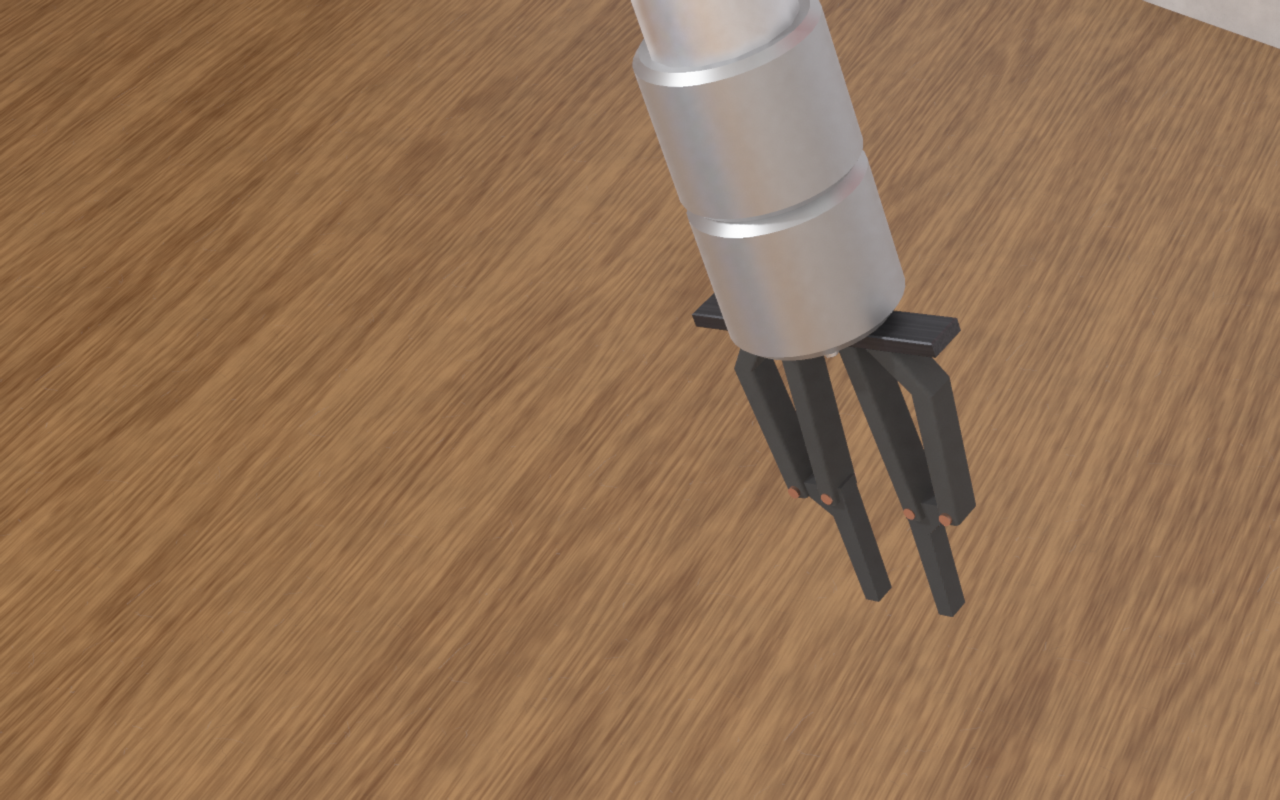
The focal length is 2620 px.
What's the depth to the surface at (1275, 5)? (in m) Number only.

3.20

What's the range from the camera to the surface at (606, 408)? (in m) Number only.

2.60

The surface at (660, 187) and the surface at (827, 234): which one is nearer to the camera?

surface at (827, 234)

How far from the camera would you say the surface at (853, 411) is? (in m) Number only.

2.56

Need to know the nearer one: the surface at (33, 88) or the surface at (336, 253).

surface at (336, 253)

